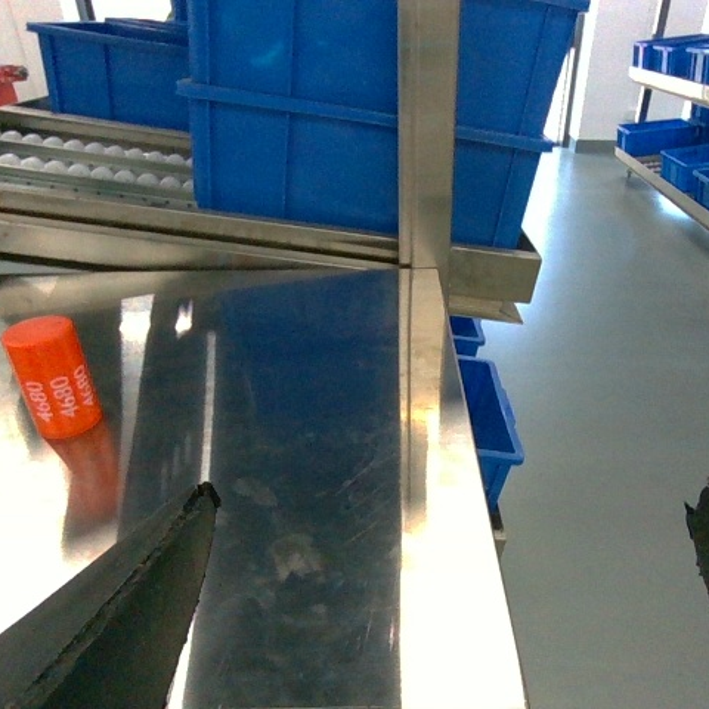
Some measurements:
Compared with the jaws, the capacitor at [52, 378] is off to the left.
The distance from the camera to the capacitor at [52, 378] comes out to 42.4 cm.
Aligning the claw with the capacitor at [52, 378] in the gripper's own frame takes 26.1 cm to the left and 15.0 cm down.
